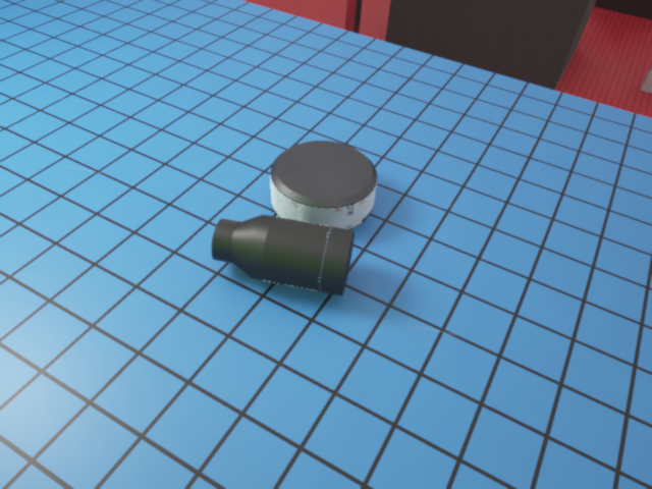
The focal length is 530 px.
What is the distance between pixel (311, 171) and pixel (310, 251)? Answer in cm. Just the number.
9

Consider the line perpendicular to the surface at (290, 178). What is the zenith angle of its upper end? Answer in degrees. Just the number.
0

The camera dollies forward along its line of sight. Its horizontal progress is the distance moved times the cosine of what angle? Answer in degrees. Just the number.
45

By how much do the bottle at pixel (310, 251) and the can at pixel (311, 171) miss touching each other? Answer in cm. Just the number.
2

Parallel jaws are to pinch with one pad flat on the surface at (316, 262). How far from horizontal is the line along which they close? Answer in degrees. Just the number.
38

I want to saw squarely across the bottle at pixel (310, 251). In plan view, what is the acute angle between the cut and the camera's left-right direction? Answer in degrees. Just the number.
82

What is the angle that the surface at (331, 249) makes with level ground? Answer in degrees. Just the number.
25

